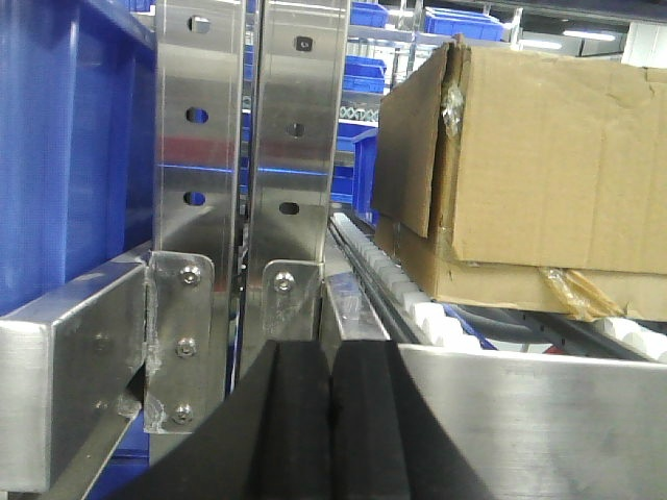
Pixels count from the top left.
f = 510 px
* **the yellowish tape tuft at (577,293) to the spot at pixel (60,201) dist (metres):** 0.37
* **3D dist the spot at pixel (288,149) to the spot at pixel (466,250) (metres):** 0.16
* **which nearer the spot at pixel (60,201) or the yellowish tape tuft at (577,293):** spot at pixel (60,201)
* **camera-nearest of the spot at pixel (29,49) and the spot at pixel (208,107):** spot at pixel (29,49)
* **camera proximity the spot at pixel (288,149) vs the spot at pixel (214,459):** spot at pixel (214,459)
* **the spot at pixel (466,250) depth estimate (metres):** 0.39
* **the spot at pixel (321,179) camera distance (metres):** 0.32
* **measured distance the spot at pixel (214,459) to the spot at pixel (208,107) (metres):** 0.24
